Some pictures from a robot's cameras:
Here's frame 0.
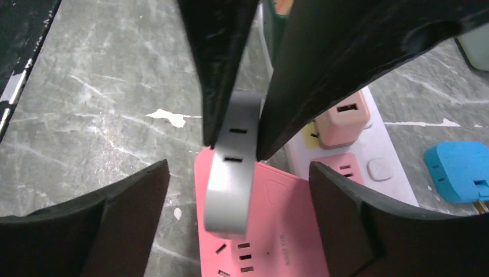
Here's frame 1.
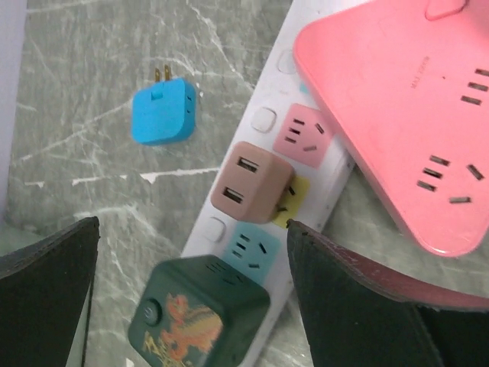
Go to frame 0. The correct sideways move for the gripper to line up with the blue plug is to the right.
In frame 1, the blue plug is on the left.
